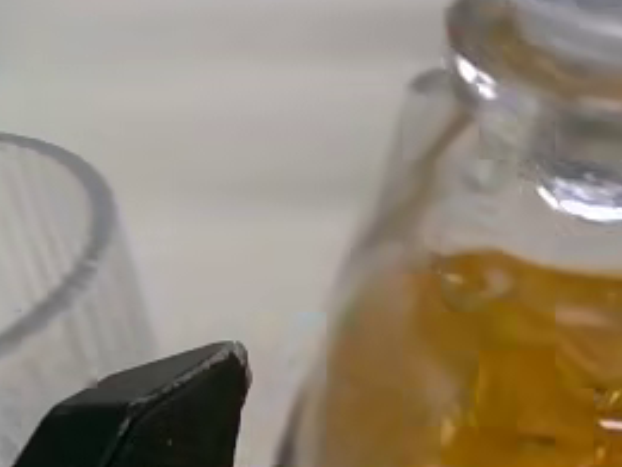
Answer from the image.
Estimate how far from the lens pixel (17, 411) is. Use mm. Close to 126mm.
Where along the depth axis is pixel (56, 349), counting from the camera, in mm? It's 128mm away.
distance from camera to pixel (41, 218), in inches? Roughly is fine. Its depth is about 6in.
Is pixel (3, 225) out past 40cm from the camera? nope
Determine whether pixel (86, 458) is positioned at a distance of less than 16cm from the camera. yep
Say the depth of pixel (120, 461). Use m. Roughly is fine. Approximately 0.07m.
